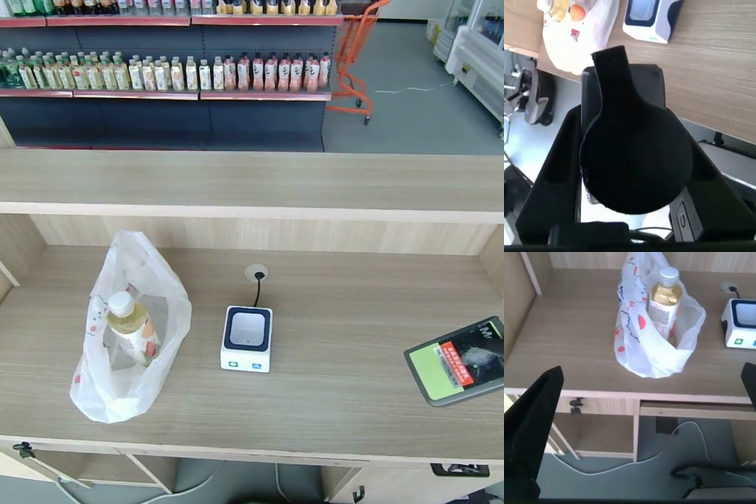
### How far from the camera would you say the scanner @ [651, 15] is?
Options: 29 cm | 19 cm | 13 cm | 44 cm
44 cm

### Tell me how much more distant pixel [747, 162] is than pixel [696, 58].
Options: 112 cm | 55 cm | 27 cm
55 cm

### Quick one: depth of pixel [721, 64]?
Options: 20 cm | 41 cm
41 cm

